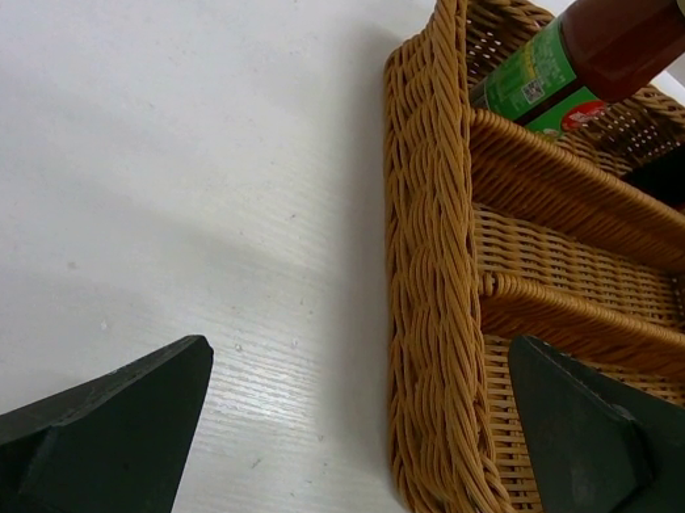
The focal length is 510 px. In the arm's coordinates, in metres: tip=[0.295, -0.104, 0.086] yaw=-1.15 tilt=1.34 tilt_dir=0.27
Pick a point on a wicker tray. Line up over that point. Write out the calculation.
Wicker tray: at (516, 238)
Spot straight below the gripper: (261, 395)
Offset right in the image ≈ 0.145 m
Offset up in the image ≈ 0.109 m
Image right, in the arm's axes = (cos(yaw), sin(yaw)) = (cos(-1.15), sin(-1.15)) = (0.408, -0.913)
Image up, in the arm's axes = (-sin(yaw), cos(yaw)) = (0.913, 0.408)
Move = offset right × image right + offset up × image up = 0.145 × (0.408, -0.913) + 0.109 × (0.913, 0.408) = (0.159, -0.088) m
Target = tip + move = (0.295, -0.104) + (0.159, -0.088) = (0.454, -0.192) m
Length of the move = √(0.159² + (-0.088)²) = 0.182 m
Already lined up (within 0.02 m)? 0.182 ≥ 0.02, so no
